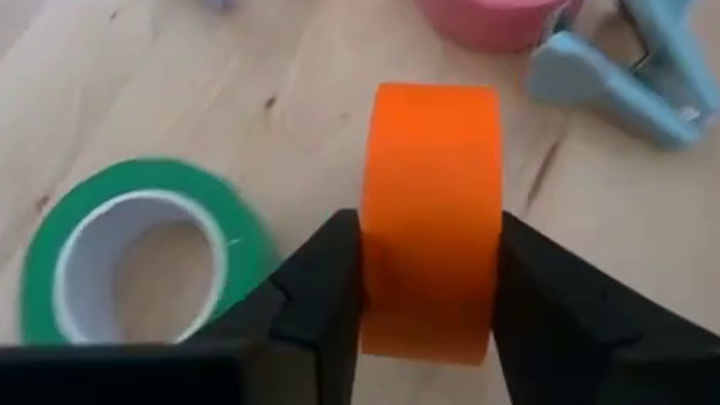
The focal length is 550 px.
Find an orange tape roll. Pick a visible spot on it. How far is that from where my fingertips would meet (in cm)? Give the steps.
Where the fingertips would meet: at (429, 239), depth ≈ 10.9 cm
Orange tape roll: at (434, 169), depth ≈ 10.0 cm
Forward = object depth − fingertip depth = 10.0 − 10.9 = -0.9 cm
Right of the fingertips ≈ 0.0 cm
Down from the fingertips ≈ -1.4 cm
Distance = √(forward² + right² + down²) = √((-0.9)² + 0.0² + (-1.4)²) = 1.7 cm
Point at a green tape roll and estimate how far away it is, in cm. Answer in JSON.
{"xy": [149, 193], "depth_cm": 14.2}
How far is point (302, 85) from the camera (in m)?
0.181
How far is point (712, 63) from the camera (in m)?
0.178
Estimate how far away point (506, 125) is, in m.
0.172
